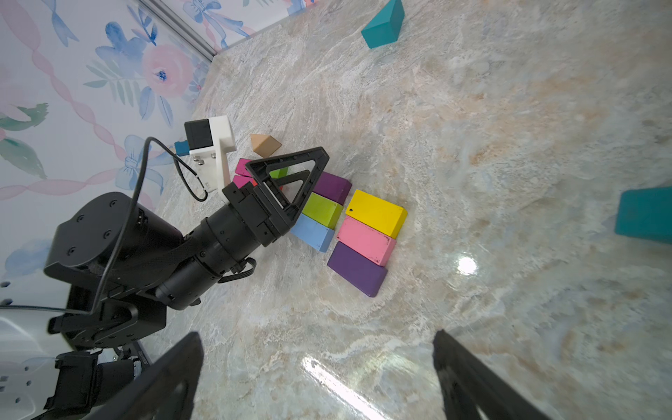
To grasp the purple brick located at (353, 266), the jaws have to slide right.
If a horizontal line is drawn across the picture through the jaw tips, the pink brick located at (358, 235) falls above it.
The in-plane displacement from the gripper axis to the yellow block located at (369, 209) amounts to 5.1 centimeters right and 2.6 centimeters down.
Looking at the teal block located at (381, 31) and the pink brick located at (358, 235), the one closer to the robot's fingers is the pink brick.
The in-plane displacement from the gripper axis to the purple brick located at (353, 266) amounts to 3.2 centimeters right and 7.4 centimeters down.
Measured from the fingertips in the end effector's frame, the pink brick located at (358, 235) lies 3.8 centimeters right, 5.0 centimeters down and 15.6 centimeters forward.
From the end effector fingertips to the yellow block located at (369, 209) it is 17.7 centimeters.
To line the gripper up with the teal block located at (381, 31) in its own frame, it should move 7.7 centimeters right and 14.6 centimeters up.
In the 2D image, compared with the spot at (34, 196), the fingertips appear lower.
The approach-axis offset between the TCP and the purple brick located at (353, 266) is 13.7 centimeters.
